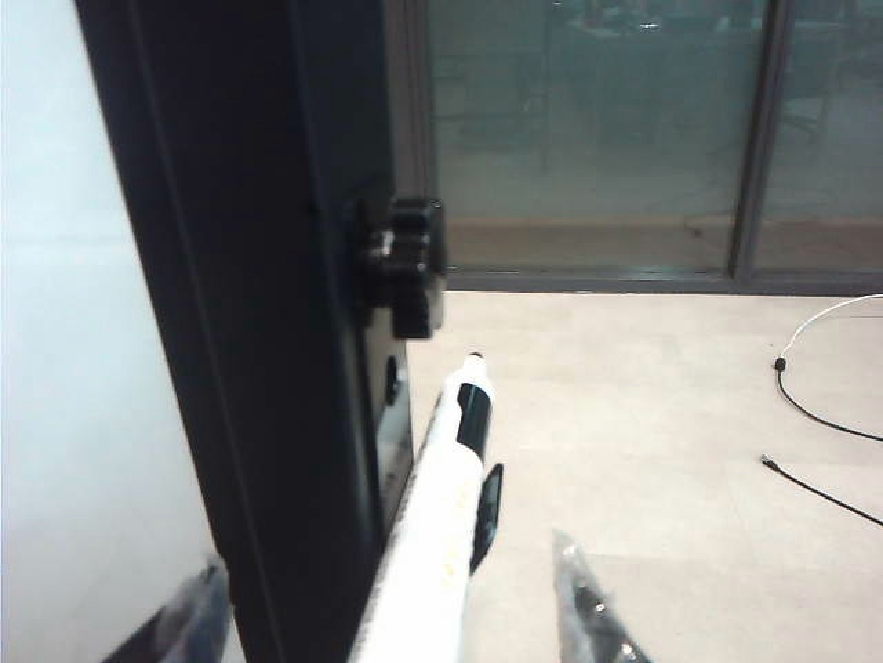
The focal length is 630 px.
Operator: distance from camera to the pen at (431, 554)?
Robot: Its depth is about 10.2 cm.
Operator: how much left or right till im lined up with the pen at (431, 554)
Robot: 0.6 cm right, more or less.
